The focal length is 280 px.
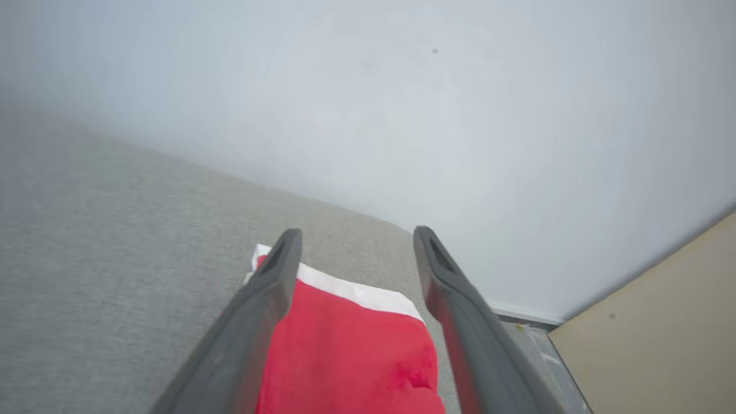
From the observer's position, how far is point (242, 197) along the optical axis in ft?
0.90

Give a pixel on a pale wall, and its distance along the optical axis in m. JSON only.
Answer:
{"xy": [402, 115], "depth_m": 0.416}

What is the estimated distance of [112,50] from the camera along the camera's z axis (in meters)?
0.32

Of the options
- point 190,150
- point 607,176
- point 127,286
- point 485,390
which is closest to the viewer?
point 485,390

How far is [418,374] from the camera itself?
19.5 cm

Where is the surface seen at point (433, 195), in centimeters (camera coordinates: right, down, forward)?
(11.8, -6.1, 51.4)

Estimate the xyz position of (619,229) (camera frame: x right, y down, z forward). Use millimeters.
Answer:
(579, 1, 628)

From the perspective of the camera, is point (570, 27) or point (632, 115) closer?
point (570, 27)

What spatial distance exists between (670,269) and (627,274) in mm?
109

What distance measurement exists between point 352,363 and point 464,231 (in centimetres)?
46.7

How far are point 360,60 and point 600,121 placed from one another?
40.9cm

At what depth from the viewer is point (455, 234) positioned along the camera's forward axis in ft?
1.91

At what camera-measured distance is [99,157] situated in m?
0.22

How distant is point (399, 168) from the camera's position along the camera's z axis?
1.541 feet

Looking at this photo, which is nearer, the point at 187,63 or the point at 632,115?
the point at 187,63

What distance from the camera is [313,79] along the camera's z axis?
1.222ft

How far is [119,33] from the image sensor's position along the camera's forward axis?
1.028 ft

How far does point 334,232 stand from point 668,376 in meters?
0.92
